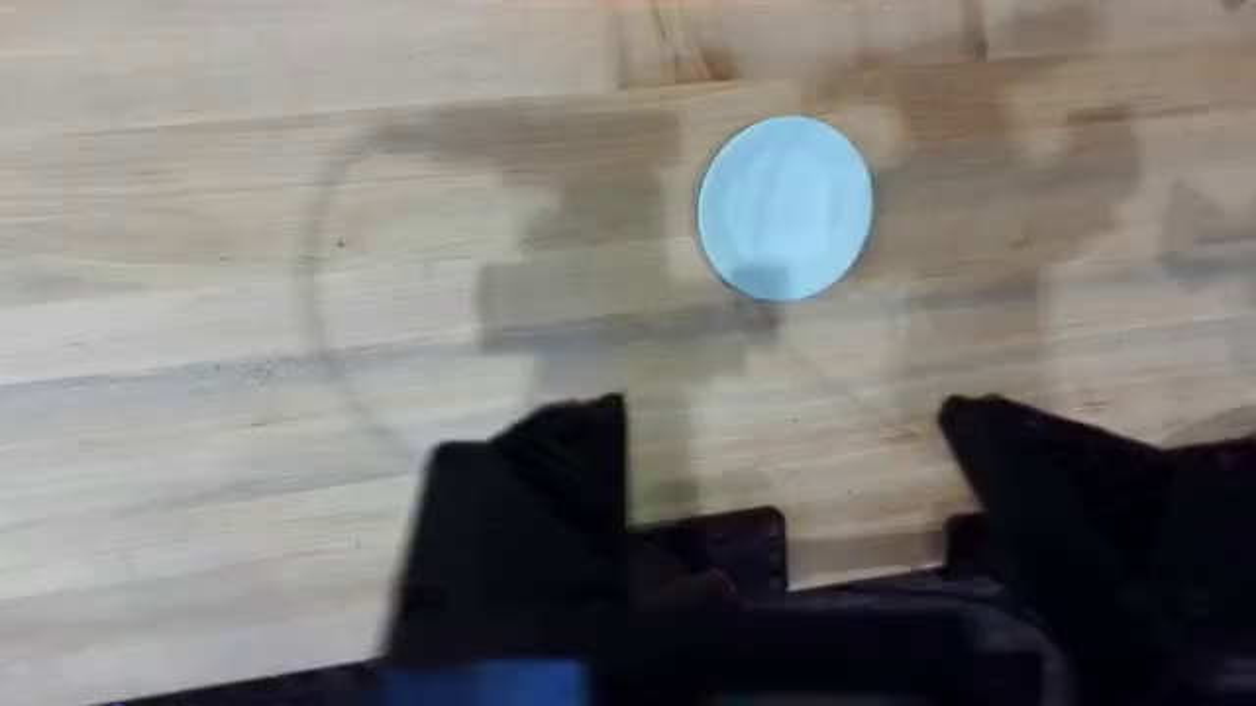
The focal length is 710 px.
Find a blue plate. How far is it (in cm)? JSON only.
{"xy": [785, 206], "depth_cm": 45.8}
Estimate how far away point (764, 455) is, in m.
0.503
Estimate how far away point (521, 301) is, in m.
0.455
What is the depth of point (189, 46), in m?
0.398
